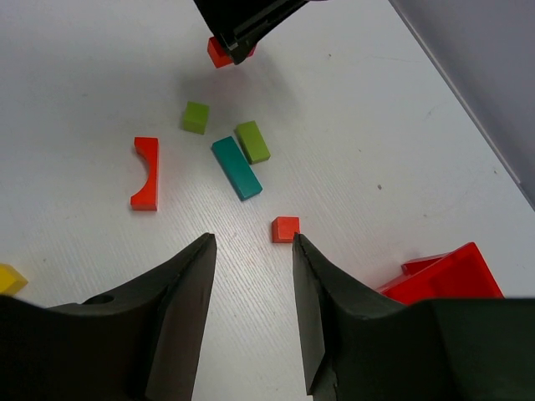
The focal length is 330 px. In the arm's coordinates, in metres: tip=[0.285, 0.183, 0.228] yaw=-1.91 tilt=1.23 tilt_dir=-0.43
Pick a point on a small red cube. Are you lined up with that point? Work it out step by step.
Small red cube: at (285, 227)
Where the gripper would land if lowered vertically: (212, 285)
Error right in the image: about 0.073 m
Error up in the image: about 0.061 m
Image right, in the arm's axes = (cos(yaw), sin(yaw)) = (cos(-1.91), sin(-1.91)) = (-0.333, -0.943)
Image up, in the arm's axes = (-sin(yaw), cos(yaw)) = (0.943, -0.333)
Move = error right * image right + error up * image up = 0.073 * (-0.333, -0.943) + 0.061 * (0.943, -0.333) = (0.033, -0.089) m
Goal = tip + move = (0.285, 0.183) + (0.033, -0.089) = (0.318, 0.094) m
Distance to move = sqrt(0.033^2 + (-0.089)^2) = 0.095 m
Lined up (within 0.02 m)? 0.095 >= 0.02, so no
